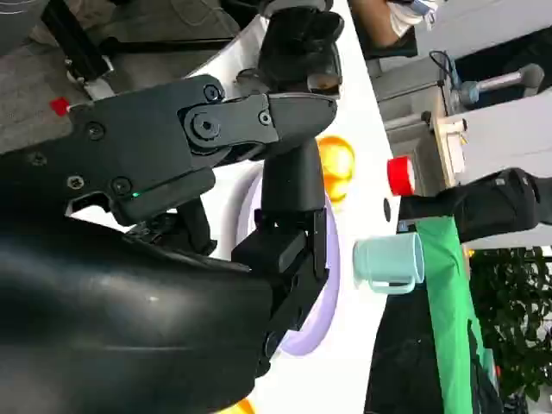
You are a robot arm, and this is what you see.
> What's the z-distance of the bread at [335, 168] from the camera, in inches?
17.0 inches, roughly.
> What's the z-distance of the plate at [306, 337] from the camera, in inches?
13.4 inches, roughly.
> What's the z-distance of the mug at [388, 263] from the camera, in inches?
20.0 inches, roughly.
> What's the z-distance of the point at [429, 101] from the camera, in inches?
70.1 inches, roughly.
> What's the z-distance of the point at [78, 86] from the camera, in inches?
34.9 inches, roughly.
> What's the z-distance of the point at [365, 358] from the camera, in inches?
20.5 inches, roughly.
